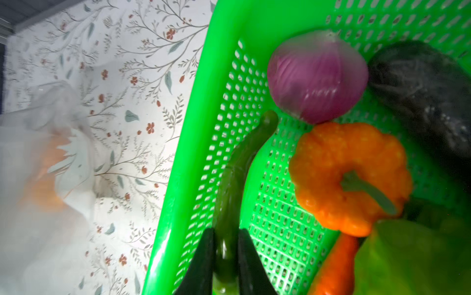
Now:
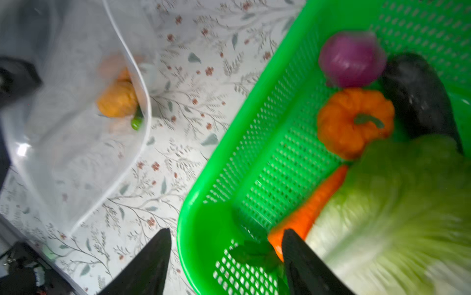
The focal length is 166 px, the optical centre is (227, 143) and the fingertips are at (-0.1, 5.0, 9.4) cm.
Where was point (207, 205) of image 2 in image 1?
out of view
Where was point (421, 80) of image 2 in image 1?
[435, 86]
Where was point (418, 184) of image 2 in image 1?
out of view
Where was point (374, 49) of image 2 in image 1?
[341, 60]
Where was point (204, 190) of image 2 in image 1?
out of view
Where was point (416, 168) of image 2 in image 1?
out of view
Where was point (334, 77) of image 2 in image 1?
[295, 113]
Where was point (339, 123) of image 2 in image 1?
[319, 194]
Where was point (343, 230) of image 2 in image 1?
out of view
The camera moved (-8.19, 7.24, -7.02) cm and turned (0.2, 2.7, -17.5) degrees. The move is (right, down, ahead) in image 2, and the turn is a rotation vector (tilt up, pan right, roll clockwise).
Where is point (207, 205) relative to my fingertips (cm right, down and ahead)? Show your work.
In image 1: out of view, so can't triangulate
Estimated depth ≈ 20.4 cm
Right of the camera ≈ -2.4 cm
Down from the camera ≈ 7.1 cm
Offset = (right, down, depth) - fingertips = (-2.4, 7.1, 20.4) - (-0.1, 5.0, 9.4) = (-2.3, 2.1, 11.0) cm
Would closing now pinch that exact spot? no
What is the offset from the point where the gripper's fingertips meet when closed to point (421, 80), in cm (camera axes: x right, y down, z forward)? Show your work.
In image 1: (435, 86)
Lens distortion: small
Corrected for the turn = (435, 86) rotated by (-0.2, -2.7, 17.5) degrees = (423, 150)
Shift in y = 150 - 80 = 70 px
Pixels from centre = 150 - 143 = 7 px
Depth = (focal length * move down - pixels from centre * move ahead) / shift = (166 * 7.24 - 7 * (-7.02)) / 70 = (1201.84 - (-49.14)) / 70 = 1250.98 / 70 = 17.9 cm
Right of the camera ≈ 21.1 cm
Down from the camera ≈ -6.4 cm
Offset = (right, down, depth) - fingertips = (21.1, -6.4, 17.9) - (-0.1, 5.0, 9.4) = (21.2, -11.4, 8.5) cm
Would closing now pinch that exact spot? no
